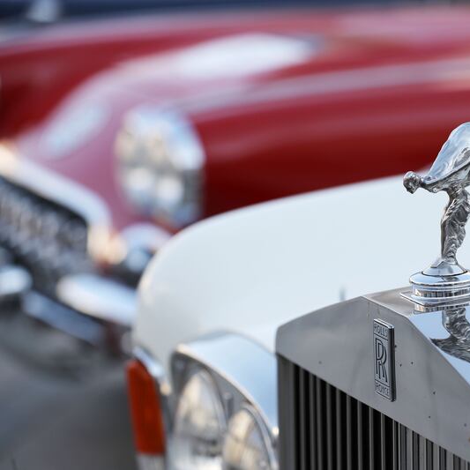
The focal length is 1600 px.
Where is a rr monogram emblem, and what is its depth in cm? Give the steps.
Pixel: (384, 358)
Opposite edges: (381, 320), (387, 399)
Size in pixels = √((387 − 381)² + (399 − 320)²) = 79 px
Real size ≈ 5.1 cm
Distance from the camera = focal length × real size / size in pixels = 1600 × 5.1 / 79 = 103.3 cm
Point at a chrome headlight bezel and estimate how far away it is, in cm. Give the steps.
Pixel: (160, 165)
Opposite edges: (143, 106), (179, 227)
Size in pixels = √((179 − 143)² + (227 − 106)²) = 126 px
Real size ≈ 16.7 cm
Distance from the camera = focal length × real size / size in pixels = 1600 × 16.7 / 126 = 212.1 cm
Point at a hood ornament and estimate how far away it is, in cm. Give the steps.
Pixel: (458, 211)
Opposite edges: (438, 304), (468, 123)
Size in pixels = √((468 − 438)² + (304 − 123)²) = 183 px
Real size ≈ 12.2 cm
Distance from the camera = focal length × real size / size in pixels = 1600 × 12.2 / 183 = 106.7 cm
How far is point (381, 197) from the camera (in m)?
1.45
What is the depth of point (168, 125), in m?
2.08
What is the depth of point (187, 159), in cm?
204.4
